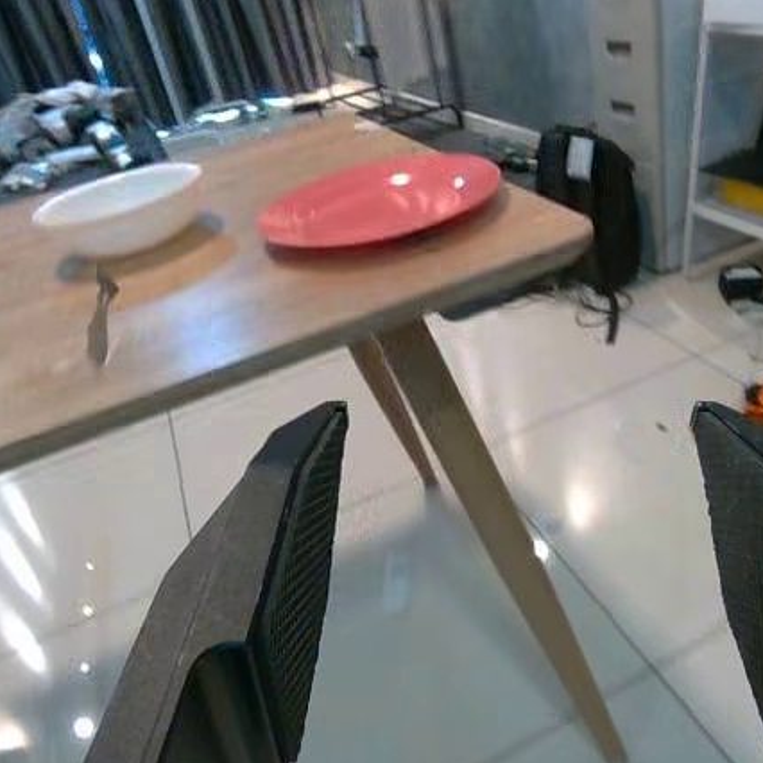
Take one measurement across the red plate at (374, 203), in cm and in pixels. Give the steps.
True size ≈ 19.3 cm
Edges: (261, 230), (499, 174)
Apparent size = √((499 - 261)² + (230 - 174)²) = 244 px
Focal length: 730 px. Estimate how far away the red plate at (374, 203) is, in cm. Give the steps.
Depth = focal length × true size / apparent size = 730 × 19.3 / 244 = 57.7 cm
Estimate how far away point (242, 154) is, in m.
0.879
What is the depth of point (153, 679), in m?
0.064
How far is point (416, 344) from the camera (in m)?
0.577
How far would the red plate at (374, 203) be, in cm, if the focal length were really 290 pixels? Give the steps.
Depth = focal length × true size / apparent size = 290 × 19.3 / 244 = 22.9 cm
